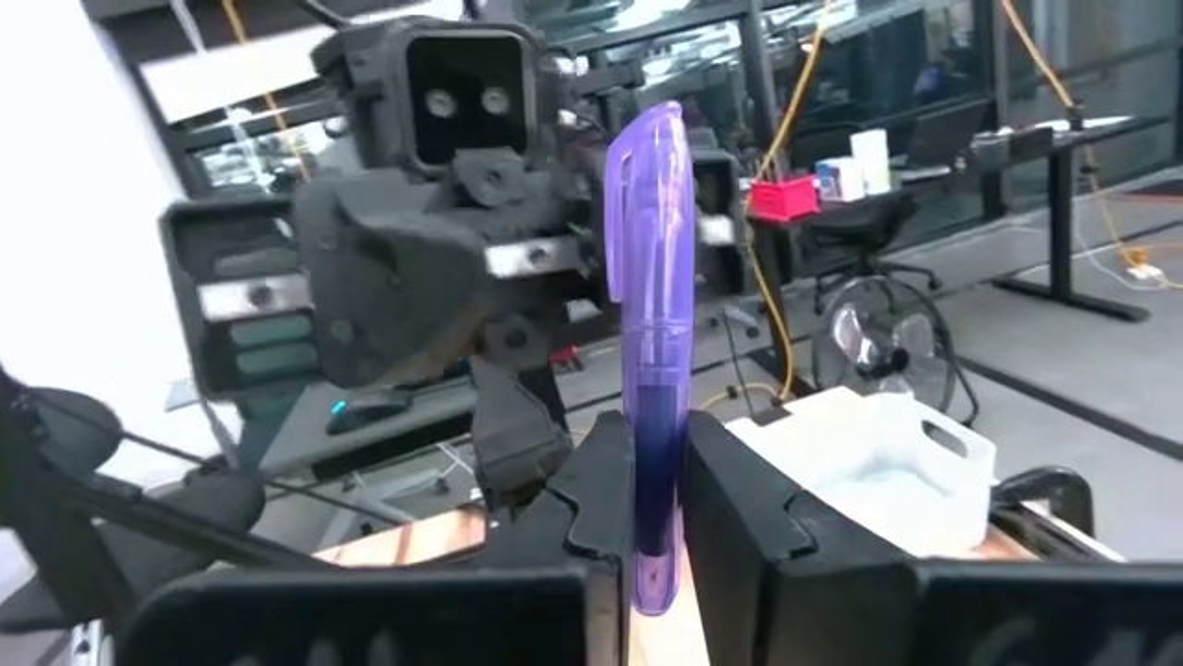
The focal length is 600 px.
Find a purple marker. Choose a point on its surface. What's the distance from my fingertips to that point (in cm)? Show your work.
Where the fingertips would meet: pixel (663, 435), depth: about 10.9 cm
Purple marker: pixel (647, 278), depth: about 9.3 cm
Forward = object depth - fingertip depth = 9.3 - 10.9 = -1.6 cm
Right of the fingertips: about -0.4 cm
Down from the fingertips: about -2.7 cm
Total distance = sqrt(forward^2 + right^2 + down^2) = sqrt((-1.6)^2 + (-0.4)^2 + (-2.7)^2) = 3.2 cm
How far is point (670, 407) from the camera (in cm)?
9.6
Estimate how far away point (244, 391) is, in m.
0.173
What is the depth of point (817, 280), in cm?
352.2
